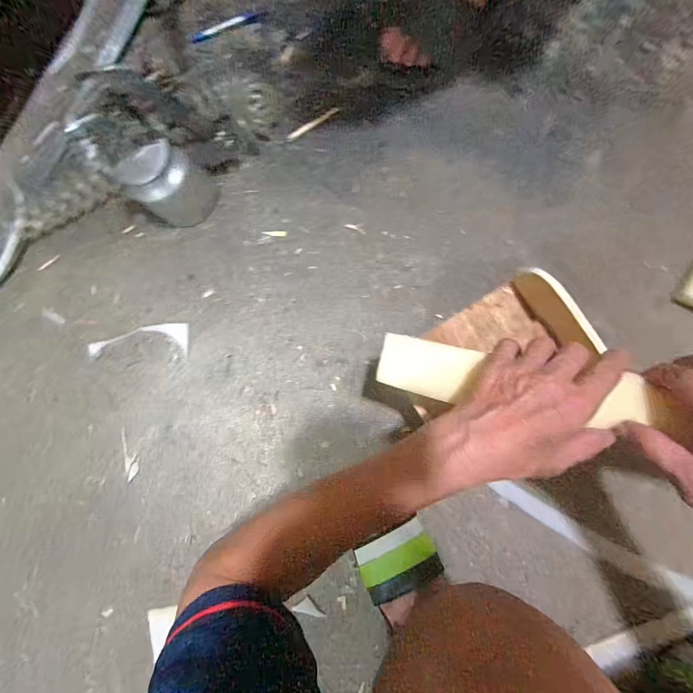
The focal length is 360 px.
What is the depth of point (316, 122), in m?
0.566
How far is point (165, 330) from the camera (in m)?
0.592
